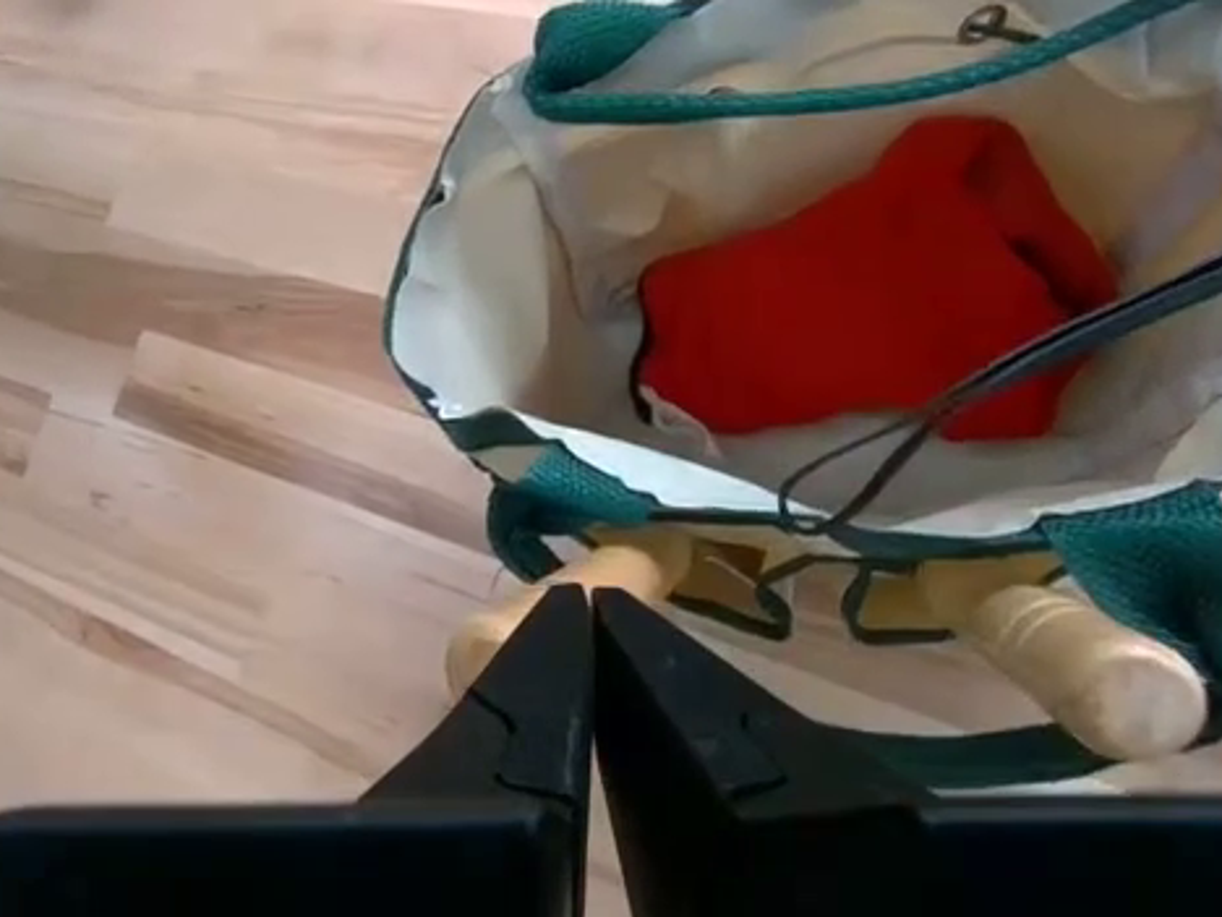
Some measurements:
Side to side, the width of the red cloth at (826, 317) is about 0.070 m.
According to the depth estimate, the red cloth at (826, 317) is 0.269 m from the camera.
